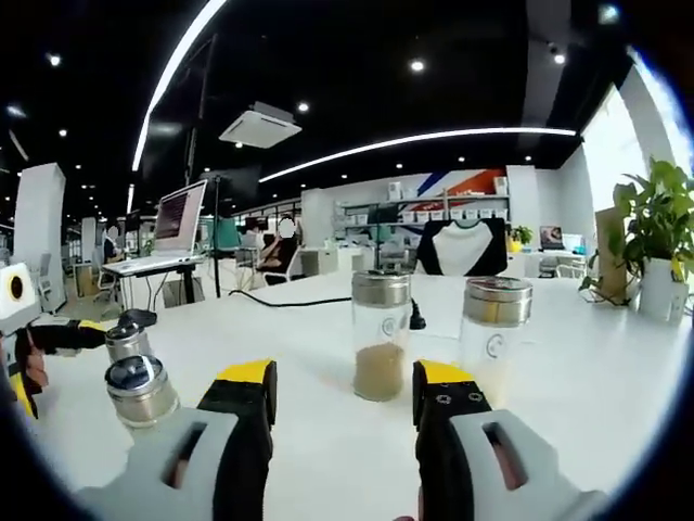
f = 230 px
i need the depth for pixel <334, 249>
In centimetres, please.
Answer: Its depth is about 362.2 centimetres.
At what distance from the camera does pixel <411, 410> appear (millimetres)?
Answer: About 167 millimetres from the camera.
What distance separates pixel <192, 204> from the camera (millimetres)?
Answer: Approximately 581 millimetres.
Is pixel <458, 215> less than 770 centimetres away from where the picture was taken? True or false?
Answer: true
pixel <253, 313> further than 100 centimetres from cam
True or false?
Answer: false
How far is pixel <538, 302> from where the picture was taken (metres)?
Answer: Roughly 0.406 metres.
